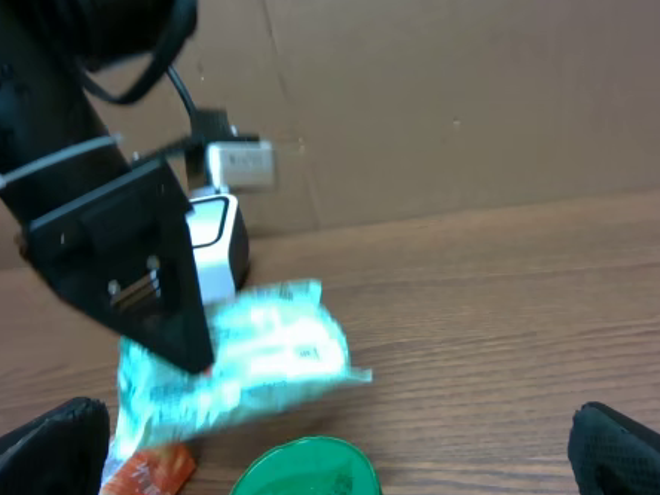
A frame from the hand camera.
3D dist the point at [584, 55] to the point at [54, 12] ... 500 mm
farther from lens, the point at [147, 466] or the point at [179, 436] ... The point at [147, 466]
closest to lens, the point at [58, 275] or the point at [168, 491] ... The point at [58, 275]
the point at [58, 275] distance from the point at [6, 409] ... 329 mm
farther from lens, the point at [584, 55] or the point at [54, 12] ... The point at [584, 55]
